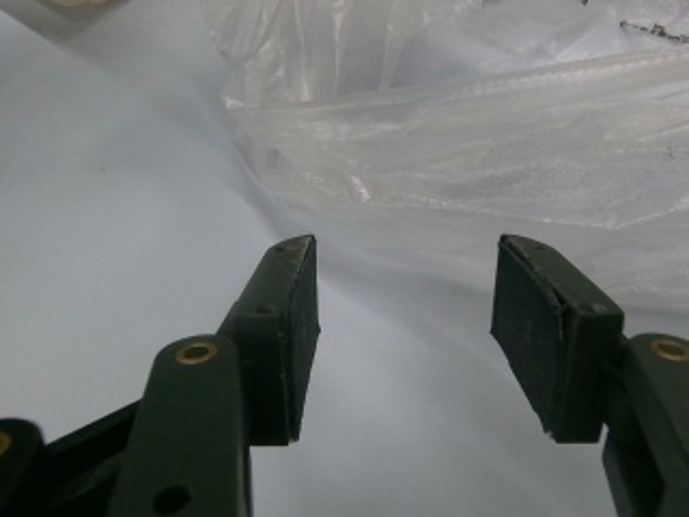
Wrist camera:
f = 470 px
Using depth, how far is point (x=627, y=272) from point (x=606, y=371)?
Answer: Roughly 3.3 inches
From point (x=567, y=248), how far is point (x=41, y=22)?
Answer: Roughly 14.9 inches
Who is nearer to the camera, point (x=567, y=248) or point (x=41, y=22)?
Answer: Point (x=567, y=248)
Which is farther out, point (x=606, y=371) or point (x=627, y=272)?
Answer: Point (x=627, y=272)
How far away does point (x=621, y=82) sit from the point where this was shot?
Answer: Roughly 6.7 inches
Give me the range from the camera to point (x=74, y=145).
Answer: Roughly 10.0 inches
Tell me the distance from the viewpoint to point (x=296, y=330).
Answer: Roughly 3.1 inches
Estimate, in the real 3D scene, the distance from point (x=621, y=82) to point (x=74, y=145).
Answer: Roughly 10.3 inches
